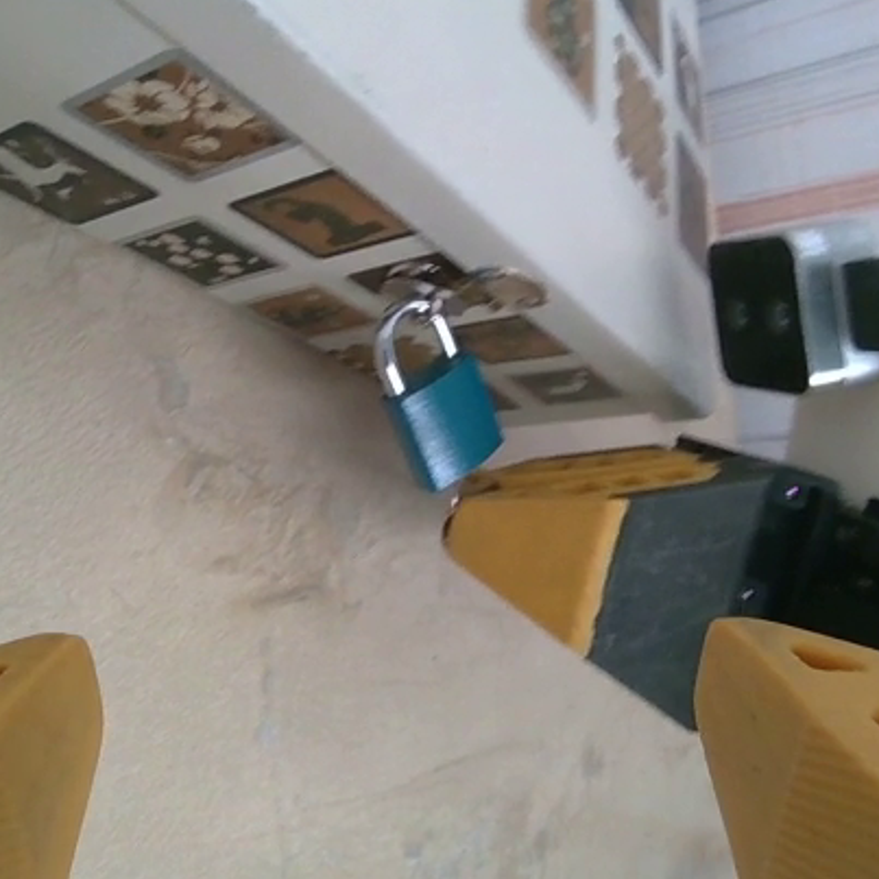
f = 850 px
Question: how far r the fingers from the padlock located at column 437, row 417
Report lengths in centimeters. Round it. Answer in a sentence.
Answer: From the fingertips, the distance to the padlock located at column 437, row 417 comes to 10cm.

